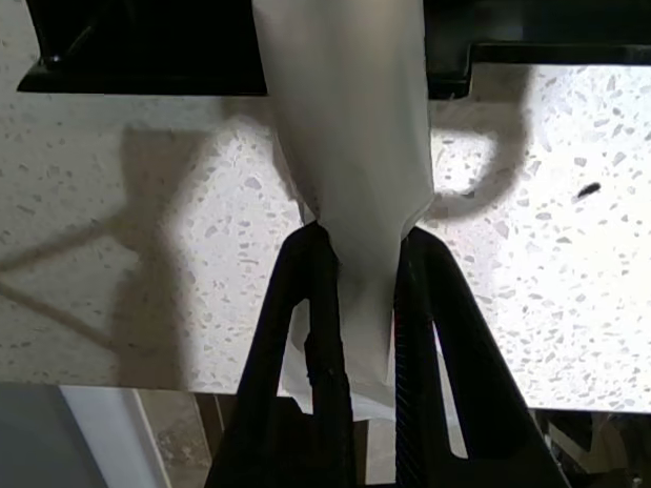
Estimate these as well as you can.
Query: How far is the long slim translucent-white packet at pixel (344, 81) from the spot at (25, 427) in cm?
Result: 152.6
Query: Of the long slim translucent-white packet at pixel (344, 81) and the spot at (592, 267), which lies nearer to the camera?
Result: long slim translucent-white packet at pixel (344, 81)
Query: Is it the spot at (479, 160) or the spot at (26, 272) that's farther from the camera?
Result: spot at (26, 272)
